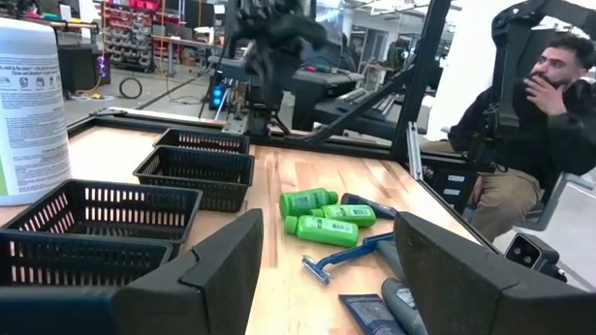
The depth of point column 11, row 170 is 38.0cm.
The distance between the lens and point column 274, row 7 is 46.4cm.
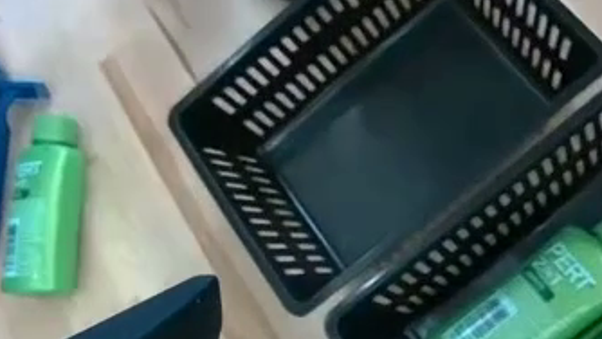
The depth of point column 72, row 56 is 37.7cm.
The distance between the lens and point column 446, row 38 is 28.3cm.
